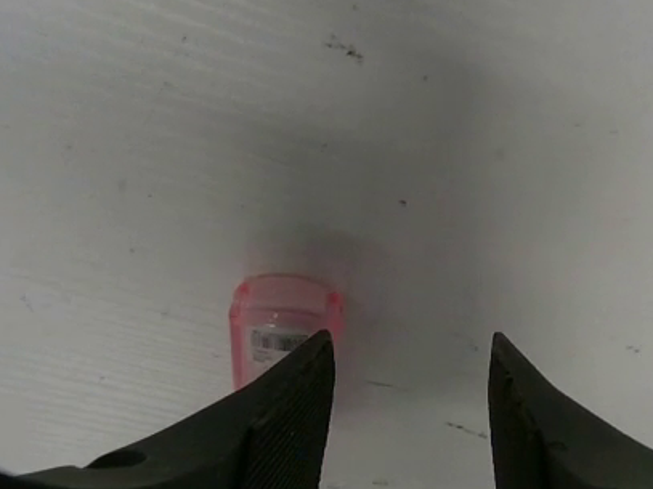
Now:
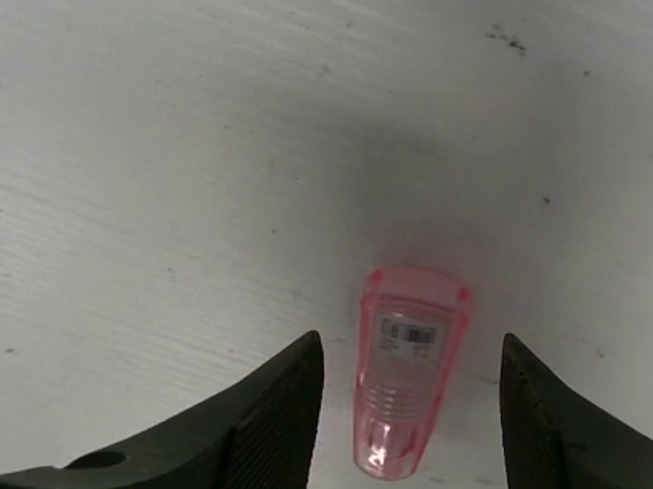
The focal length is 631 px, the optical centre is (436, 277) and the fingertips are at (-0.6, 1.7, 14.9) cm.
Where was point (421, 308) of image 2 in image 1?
[291, 316]
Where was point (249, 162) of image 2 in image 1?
[96, 181]
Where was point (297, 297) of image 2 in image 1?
[166, 316]
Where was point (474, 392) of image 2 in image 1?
[358, 395]
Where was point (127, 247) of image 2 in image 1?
out of view
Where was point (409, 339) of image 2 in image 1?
[282, 348]
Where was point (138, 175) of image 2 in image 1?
out of view
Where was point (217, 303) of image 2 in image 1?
[81, 329]
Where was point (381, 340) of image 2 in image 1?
[253, 352]
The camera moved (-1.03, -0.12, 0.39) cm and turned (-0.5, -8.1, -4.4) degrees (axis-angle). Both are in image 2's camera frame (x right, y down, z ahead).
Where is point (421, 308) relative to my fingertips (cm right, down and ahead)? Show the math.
Same point in image 1: (291, 316)
Lens distortion: small
With the camera's turn undone = (291, 316) rotated by (0.5, 8.1, 4.4) degrees = (380, 302)
Parallax in x = 380 - 421 = -41 px
Pixels from centre = 380 - 436 = -56 px
Depth = (focal length × move right - pixels from centre × move ahead) / parallax = (631 × (-1.03) - (-56) × 0.39) / (-41) = (-649.93 - (-21.84)) / (-41) = -628.09 / (-41) = 15.3 cm
Right of the camera = (x - centre x) × depth / focal length = (421 - 436) × 15.3 / 631 = -0.4 cm
Down from the camera = (y - centre y) × depth / focal length = (308 - 277) × 15.3 / 631 = 0.8 cm
From the fingertips = (right, down, depth) - fingertips = (-0.4, 0.8, 15.3) - (-0.6, 1.7, 14.9) = (0.2, -0.9, 0.4) cm
If I closed now, would that point be between the fingertips? maybe
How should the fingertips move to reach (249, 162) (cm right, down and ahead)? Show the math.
Same point in image 1: (96, 181)
Lens distortion: small, but there's too little parallax to triangulate reliably
Estimated depth ≈ 13.9 cm
Right of the camera = (x - centre x) × depth / focal length = (249 - 436) × 13.9 / 631 = -4.1 cm
Down from the camera = (y - centre y) × depth / focal length = (162 - 277) × 13.9 / 631 = -2.5 cm
From the fingertips = (right, down, depth) - fingertips = (-4.1, -2.5, 13.9) - (-0.6, 1.7, 14.9) = (-3.5, -4.2, -1.0) cm
If I closed now, would that point be between the fingertips? no
